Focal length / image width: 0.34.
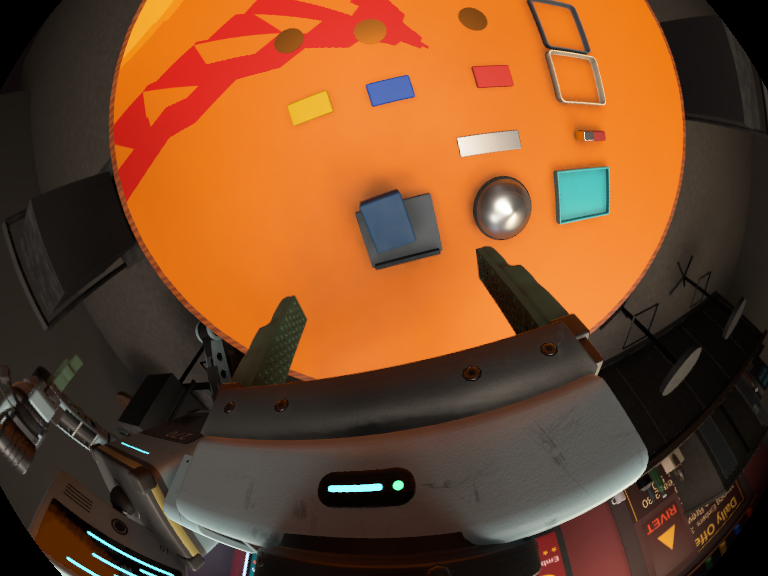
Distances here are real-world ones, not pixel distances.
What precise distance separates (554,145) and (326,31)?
374 mm

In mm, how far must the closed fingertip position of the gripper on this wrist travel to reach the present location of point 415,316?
306

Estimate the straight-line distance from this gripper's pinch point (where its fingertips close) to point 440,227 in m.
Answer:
0.251

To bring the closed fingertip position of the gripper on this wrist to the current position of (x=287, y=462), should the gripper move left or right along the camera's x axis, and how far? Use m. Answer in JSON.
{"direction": "left", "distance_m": 0.023}

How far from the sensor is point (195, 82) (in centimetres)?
23.8

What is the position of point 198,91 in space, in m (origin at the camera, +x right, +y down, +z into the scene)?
(-0.288, -0.305, 0.247)

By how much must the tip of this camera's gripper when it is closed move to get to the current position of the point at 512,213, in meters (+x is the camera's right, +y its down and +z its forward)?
(0.177, -0.102, 0.168)

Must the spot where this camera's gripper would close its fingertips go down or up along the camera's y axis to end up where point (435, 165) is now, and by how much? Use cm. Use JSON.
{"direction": "up", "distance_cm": 16.8}

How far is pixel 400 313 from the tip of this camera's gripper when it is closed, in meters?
0.298

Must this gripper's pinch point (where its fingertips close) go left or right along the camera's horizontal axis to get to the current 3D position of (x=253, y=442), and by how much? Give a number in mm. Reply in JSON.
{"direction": "left", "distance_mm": 34}

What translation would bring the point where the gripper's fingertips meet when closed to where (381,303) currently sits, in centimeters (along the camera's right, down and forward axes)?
(-0.5, 2.7, 28.3)

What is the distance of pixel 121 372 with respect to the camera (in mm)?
1601

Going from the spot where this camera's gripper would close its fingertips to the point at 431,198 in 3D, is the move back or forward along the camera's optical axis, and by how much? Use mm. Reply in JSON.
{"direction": "forward", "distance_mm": 192}

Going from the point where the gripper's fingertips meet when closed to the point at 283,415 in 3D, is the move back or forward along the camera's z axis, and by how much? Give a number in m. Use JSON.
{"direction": "back", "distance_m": 0.094}

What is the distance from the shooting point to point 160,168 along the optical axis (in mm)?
300

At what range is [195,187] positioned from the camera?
1.068ft

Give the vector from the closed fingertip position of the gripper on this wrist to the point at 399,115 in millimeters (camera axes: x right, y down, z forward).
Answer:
(19, -228, 141)

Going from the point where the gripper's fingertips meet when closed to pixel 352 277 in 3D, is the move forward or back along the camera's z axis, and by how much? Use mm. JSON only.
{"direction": "forward", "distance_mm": 259}

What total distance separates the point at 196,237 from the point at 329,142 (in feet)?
0.927

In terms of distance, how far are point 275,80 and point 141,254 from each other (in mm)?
814
